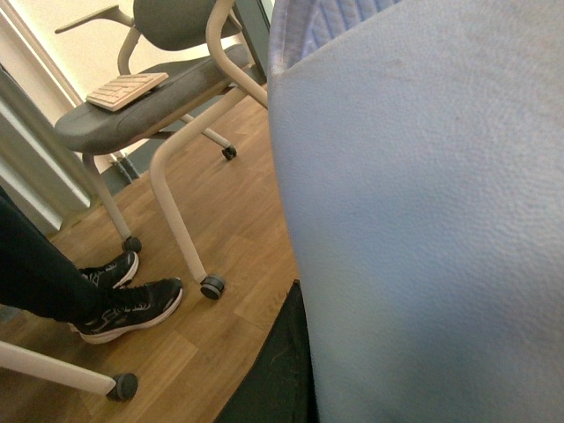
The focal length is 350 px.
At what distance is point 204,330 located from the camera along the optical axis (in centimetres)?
81.1

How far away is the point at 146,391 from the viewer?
2.454 ft

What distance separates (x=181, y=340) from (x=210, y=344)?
0.085 m

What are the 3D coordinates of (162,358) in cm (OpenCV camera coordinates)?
(-27.1, 32.3, 79.8)

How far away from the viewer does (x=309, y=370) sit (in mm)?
69

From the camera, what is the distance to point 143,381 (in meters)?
0.772

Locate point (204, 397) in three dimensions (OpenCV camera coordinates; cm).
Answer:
(-14.9, 35.4, 68.2)

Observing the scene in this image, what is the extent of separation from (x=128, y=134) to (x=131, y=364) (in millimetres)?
531

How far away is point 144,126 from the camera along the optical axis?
2.439 feet

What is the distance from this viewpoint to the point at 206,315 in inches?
33.25

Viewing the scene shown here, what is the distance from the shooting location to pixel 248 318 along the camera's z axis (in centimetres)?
79.1

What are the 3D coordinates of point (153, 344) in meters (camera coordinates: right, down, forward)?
(-0.307, 0.307, 0.842)

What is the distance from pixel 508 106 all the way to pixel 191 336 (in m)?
0.822

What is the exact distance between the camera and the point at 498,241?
9.4 cm

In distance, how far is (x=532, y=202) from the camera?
9.4cm
